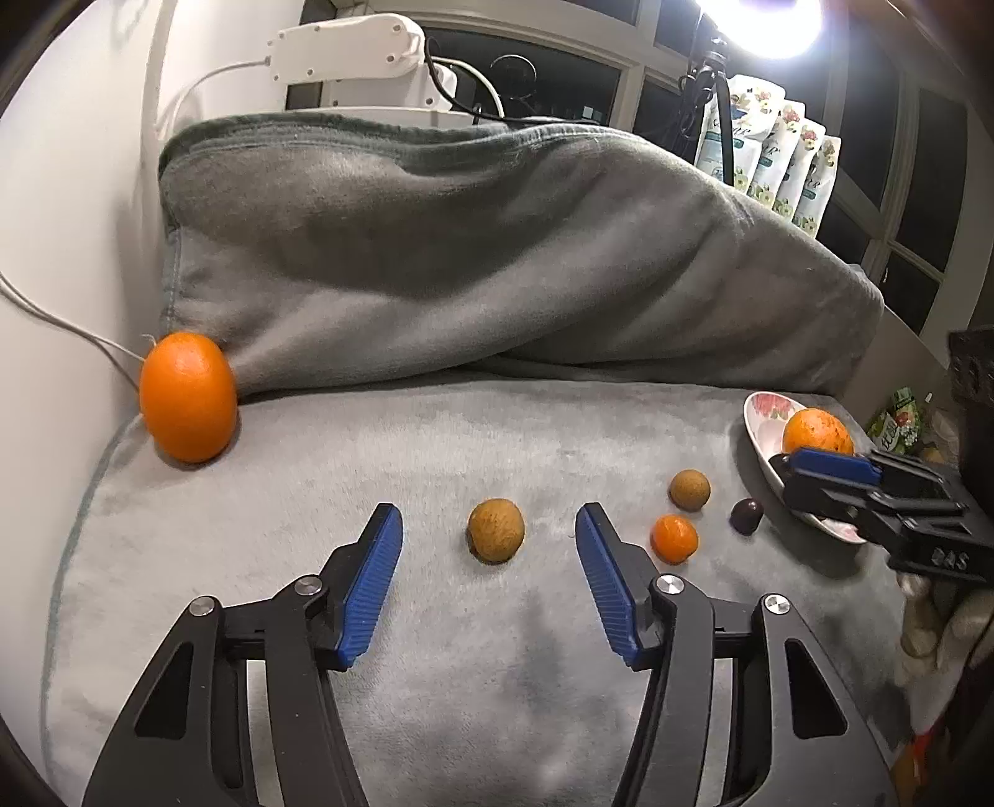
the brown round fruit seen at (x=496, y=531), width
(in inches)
1.1 inches.
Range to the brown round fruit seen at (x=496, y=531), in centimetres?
16.8 centimetres.
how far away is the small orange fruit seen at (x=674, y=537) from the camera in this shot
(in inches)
7.1 inches.
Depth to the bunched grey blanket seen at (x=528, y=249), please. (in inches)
9.6 inches.
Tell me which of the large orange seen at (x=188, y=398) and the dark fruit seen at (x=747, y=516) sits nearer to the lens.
The large orange.
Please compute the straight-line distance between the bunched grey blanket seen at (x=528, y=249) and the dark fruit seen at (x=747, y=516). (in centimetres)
23.2 centimetres.
